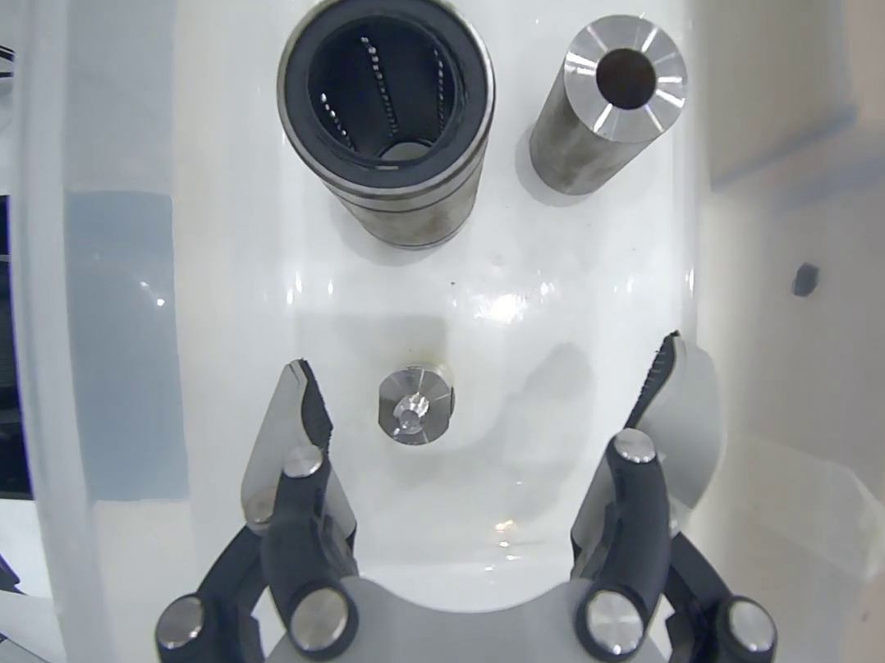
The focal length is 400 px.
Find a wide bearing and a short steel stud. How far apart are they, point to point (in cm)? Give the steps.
Wide bearing: pixel (387, 113), depth ~ 13.1 cm
Short steel stud: pixel (413, 416), depth ~ 11.9 cm
Gap in the image plane ~ 10.0 cm
Depth gap = 13.1 - 11.9 = 1.2 cm
Straight-line distance = sqrt(gap in the image plane**2 + depth gap**2) = sqrt(10.0**2 + 1.2**2) = 10.1 cm
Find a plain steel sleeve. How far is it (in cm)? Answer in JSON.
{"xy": [604, 108], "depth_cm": 11.2}
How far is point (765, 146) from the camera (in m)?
0.134
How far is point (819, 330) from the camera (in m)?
0.115
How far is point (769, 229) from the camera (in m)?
0.134
